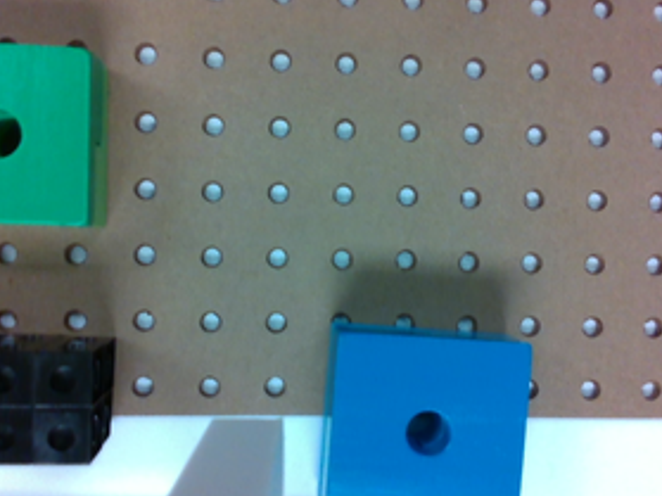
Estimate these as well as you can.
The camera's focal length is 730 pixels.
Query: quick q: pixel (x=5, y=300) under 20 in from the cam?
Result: Yes.
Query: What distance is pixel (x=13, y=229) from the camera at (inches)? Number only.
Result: 10.8
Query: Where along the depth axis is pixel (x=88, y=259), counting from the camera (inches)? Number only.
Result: 10.9
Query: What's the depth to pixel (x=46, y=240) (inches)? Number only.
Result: 10.8
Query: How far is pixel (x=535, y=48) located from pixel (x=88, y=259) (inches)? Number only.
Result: 7.6
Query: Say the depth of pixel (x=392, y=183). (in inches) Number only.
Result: 11.3
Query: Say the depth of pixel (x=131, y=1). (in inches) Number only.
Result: 10.9
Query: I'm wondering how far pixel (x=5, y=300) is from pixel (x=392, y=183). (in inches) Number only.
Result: 6.1
